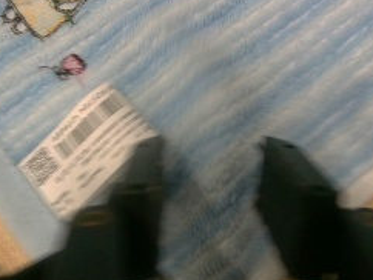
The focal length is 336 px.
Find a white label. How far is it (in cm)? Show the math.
Position in the image: (88, 145)
Edges: (41, 195), (130, 106)
Size in pixels = √((130 - 41)² + (195 - 106)²) = 126 px
Physical size ≈ 4.3 cm
Distance = focal length × physical size / size in pixels = 336 × 4.3 / 126 = 11.5 cm
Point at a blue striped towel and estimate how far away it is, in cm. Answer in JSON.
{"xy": [284, 51], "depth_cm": 12.7}
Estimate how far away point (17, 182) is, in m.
0.113
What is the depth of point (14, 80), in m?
0.123
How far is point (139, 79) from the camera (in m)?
0.124
